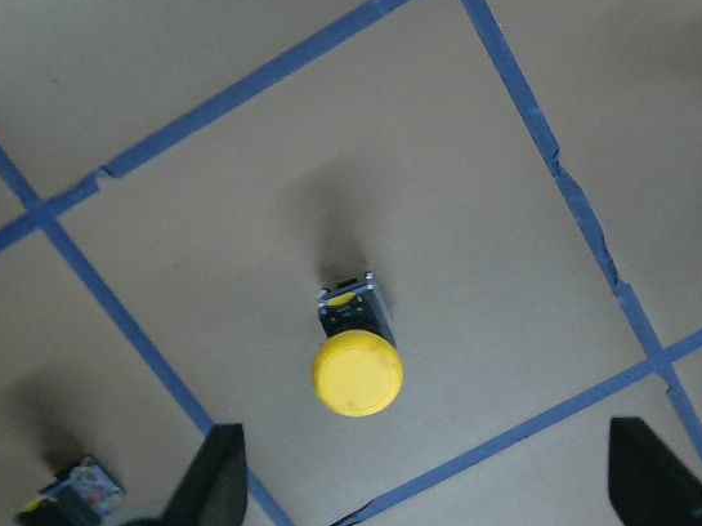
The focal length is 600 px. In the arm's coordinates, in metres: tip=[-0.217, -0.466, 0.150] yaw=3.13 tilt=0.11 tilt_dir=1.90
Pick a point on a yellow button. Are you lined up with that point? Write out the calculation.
Yellow button: pixel (357, 366)
Spot straight below the gripper: (390, 264)
Error right in the image: about -0.019 m
Error up in the image: about -0.022 m
Image right, in the arm's axes = (cos(yaw), sin(yaw)) = (cos(3.13), sin(3.13)) = (-1.000, 0.012)
Image up, in the arm's axes = (-sin(yaw), cos(yaw)) = (-0.012, -1.000)
Move = error right * image right + error up * image up = -0.019 * (-1.000, 0.012) + (-0.022) * (-0.012, -1.000) = (0.019, 0.022) m
New position = tip + move = (-0.217, -0.466) + (0.019, 0.022) = (-0.198, -0.444) m
Distance to move = sqrt(0.019^2 + 0.022^2) = 0.029 m
Lined up (within 0.02 m)? 0.029 >= 0.02, so no
